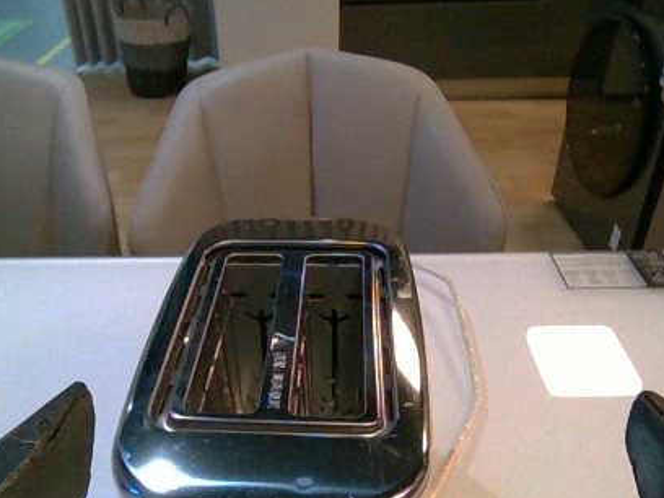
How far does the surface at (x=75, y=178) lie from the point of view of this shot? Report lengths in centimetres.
It's roughly 88.3cm from the lens.
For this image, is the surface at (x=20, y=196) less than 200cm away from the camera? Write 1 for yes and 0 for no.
1
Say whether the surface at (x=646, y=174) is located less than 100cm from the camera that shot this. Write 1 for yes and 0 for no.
0
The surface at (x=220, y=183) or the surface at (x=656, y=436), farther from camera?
Probably the surface at (x=220, y=183).
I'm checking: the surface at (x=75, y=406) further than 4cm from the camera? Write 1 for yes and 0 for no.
1
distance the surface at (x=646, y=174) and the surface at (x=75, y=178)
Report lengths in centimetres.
My estimate is 153.7cm.
